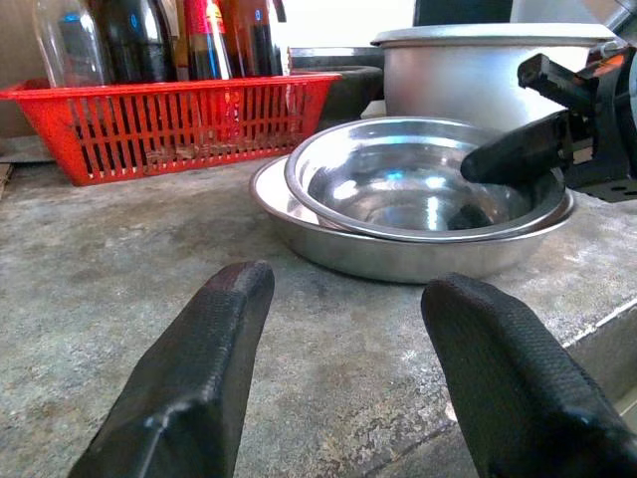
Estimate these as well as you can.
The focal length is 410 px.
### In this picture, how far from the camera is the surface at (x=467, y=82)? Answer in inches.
Somewhere near 15.0 in.

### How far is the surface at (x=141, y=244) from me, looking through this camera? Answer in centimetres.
Approximately 25.2 cm.

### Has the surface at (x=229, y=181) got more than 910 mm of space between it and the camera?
no

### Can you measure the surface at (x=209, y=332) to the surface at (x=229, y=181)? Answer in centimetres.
The distance is about 32.2 cm.

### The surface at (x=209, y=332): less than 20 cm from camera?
yes

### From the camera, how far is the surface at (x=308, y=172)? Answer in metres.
Looks like 0.256 m.

